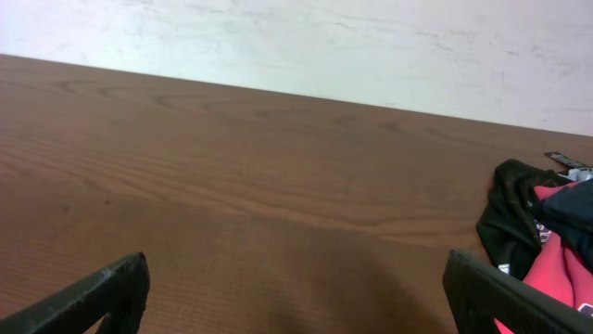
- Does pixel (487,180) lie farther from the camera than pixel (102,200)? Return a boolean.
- true
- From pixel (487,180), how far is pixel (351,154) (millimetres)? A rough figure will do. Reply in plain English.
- Around 197 millimeters, point to point.
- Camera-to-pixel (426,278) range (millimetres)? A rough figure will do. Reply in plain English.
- Approximately 287 millimeters.
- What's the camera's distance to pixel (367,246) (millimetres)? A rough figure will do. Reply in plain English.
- Approximately 314 millimeters.
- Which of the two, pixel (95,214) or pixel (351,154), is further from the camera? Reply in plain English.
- Pixel (351,154), by depth.
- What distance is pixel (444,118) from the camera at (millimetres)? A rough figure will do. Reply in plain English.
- I'd say 586 millimeters.
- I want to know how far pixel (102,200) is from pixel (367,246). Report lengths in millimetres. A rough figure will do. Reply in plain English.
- My estimate is 295 millimeters.
